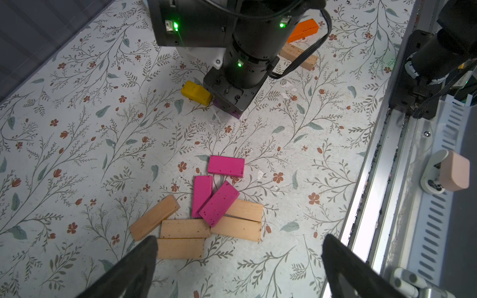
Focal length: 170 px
Would a person facing the camera see the yellow block at pixel x=192, y=91 to the right of the orange block at pixel x=307, y=28?
Yes.
If the photo were cut vertically halfway between the yellow block at pixel x=192, y=91 and the orange block at pixel x=307, y=28, would the yellow block at pixel x=192, y=91 be on the left or right piece?
Left.
A list sorted from nearest to farthest from the camera puts the magenta block at pixel x=217, y=205 before the orange block at pixel x=307, y=28. Is that order wrong or correct?
Correct.
